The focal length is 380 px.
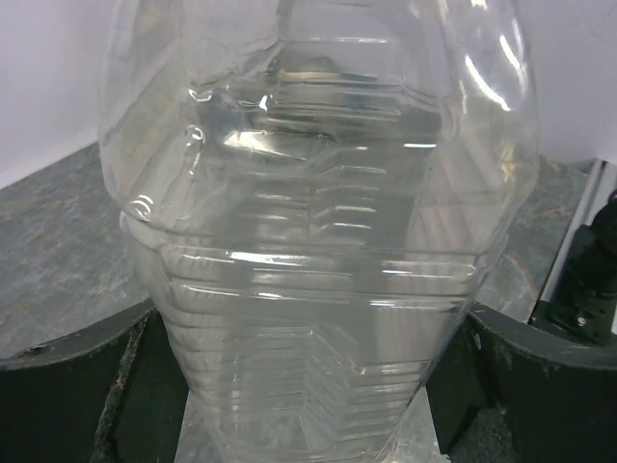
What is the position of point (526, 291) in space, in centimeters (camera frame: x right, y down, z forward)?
(28.2, 7.8, 49.6)

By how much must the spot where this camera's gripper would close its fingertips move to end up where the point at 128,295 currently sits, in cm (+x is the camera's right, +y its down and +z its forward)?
(-22.4, 5.8, 30.9)

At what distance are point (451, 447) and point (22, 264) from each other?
0.552 metres

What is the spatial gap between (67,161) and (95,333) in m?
0.639

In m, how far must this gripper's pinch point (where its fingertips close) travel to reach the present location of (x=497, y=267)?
0.452

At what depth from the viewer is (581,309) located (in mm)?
473

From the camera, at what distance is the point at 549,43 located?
62.0 cm

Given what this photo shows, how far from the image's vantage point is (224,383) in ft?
0.253

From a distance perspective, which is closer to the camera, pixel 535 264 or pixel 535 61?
pixel 535 264

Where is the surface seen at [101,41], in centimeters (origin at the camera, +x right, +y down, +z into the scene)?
(-34.0, -30.6, 59.9)

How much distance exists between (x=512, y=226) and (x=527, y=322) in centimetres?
16.3

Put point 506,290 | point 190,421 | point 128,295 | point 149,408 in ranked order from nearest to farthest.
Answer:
point 149,408, point 190,421, point 128,295, point 506,290

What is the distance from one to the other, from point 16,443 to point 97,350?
2.1 centimetres

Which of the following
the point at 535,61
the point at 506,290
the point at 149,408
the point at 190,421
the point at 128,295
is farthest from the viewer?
the point at 535,61

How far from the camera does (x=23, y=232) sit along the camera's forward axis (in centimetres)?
50.9

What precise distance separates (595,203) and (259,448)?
2.377 feet

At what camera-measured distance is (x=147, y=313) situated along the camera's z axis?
0.103m

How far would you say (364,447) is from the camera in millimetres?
81

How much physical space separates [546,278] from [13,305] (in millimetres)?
676

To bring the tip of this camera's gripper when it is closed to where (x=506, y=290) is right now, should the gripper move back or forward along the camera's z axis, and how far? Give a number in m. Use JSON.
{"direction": "forward", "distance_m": 0.346}

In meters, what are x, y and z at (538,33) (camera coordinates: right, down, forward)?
(0.372, -0.331, 0.620)

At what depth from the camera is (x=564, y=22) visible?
23.34 inches

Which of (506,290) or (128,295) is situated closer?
(128,295)

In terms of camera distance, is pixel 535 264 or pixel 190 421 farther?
pixel 535 264

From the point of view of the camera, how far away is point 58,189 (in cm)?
56.5

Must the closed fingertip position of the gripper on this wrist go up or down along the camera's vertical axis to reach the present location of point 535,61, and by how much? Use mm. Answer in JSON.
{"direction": "up", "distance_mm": 314}

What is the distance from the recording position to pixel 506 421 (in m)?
0.079
